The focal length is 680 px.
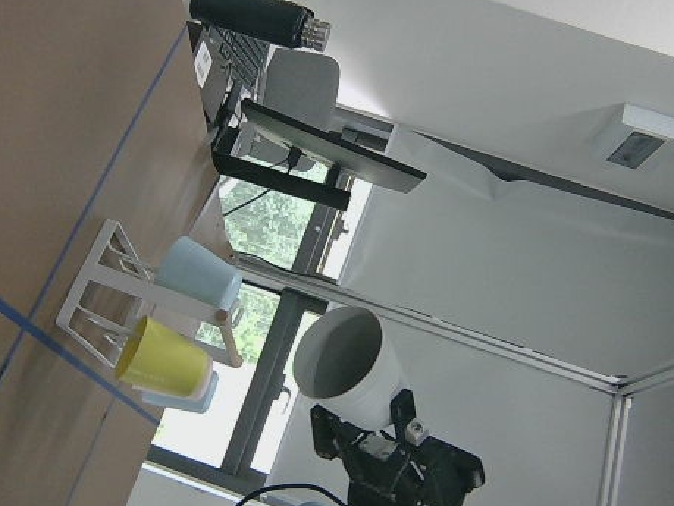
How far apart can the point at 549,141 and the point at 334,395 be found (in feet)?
8.298

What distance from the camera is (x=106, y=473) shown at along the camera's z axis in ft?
3.738

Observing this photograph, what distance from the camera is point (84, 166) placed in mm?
676

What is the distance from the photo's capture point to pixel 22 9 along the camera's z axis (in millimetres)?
487

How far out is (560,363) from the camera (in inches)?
58.73

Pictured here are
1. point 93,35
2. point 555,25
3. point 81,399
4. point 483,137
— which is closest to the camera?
point 93,35

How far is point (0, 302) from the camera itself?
0.603m

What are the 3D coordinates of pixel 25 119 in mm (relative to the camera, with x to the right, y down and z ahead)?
(-252, -108, 542)

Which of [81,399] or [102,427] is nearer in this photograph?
[81,399]

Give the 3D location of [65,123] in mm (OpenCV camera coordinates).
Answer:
(-246, -117, 609)

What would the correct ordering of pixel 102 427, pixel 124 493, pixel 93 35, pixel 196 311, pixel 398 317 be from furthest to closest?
pixel 398 317 > pixel 124 493 > pixel 102 427 > pixel 196 311 > pixel 93 35

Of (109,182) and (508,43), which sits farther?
(508,43)

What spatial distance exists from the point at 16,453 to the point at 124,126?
1.242 ft

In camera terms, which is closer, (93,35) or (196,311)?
(93,35)

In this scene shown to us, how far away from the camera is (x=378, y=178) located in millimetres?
1260

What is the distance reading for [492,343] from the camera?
150.5cm

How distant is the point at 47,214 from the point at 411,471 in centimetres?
41.4

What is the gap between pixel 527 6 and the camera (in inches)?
90.35

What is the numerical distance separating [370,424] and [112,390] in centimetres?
55.1

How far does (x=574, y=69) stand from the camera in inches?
97.39

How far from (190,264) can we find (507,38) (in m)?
1.986

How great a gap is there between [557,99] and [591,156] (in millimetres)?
395

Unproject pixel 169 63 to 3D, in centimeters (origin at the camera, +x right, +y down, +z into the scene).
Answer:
(-20.1, -22.8, 80.8)
